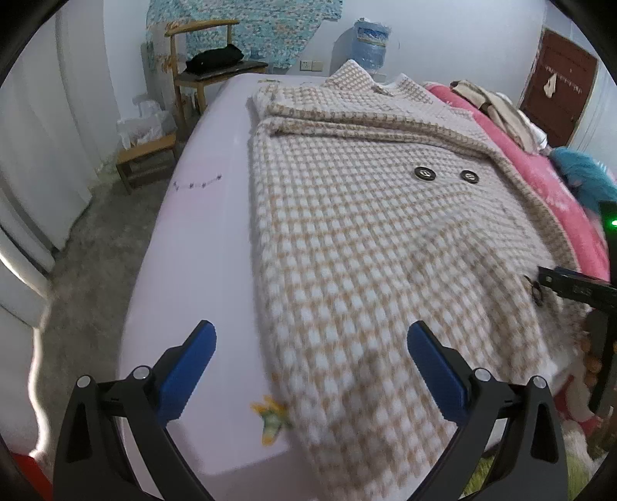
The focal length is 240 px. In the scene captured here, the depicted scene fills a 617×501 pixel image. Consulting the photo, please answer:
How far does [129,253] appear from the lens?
672mm

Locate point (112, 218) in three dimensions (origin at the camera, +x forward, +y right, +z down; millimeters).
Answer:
(746, -839, -175)

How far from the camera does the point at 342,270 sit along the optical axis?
14.9 centimetres

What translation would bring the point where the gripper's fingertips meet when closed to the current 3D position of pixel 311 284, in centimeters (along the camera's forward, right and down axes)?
(1.7, 0.2, -1.9)

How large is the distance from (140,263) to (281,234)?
73.5 cm

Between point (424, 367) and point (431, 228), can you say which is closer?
point (424, 367)

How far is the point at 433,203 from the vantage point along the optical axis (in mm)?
195

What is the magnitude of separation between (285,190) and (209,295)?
106 millimetres

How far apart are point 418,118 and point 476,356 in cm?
29.5

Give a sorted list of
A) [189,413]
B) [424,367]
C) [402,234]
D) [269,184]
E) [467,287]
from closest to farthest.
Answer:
[424,367] < [189,413] < [467,287] < [402,234] < [269,184]

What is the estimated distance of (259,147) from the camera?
23.3 centimetres

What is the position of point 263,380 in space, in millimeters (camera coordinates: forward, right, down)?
(122, -26, 69)

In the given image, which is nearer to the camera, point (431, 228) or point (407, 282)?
point (407, 282)

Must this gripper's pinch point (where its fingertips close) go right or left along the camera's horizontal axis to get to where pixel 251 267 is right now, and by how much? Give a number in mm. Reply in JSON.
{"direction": "left", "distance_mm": 39}

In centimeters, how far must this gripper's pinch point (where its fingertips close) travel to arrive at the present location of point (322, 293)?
2.1

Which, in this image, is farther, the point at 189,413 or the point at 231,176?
the point at 231,176

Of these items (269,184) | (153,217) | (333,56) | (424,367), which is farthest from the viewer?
(333,56)

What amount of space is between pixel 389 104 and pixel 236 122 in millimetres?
240

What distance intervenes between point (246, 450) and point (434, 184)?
10.92 inches

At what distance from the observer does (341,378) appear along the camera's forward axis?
0.380 ft

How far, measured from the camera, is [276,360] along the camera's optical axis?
12.6cm

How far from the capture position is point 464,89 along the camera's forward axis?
1.549 feet

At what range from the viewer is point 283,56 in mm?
1154

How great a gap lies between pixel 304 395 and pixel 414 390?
0.197 ft

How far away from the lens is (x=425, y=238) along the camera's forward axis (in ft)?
0.538

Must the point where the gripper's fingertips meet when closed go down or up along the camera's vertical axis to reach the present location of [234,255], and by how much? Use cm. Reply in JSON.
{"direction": "up", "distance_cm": 3.8}

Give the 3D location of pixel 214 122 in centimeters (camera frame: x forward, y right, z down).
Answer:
(29.1, -13.9, -20.4)
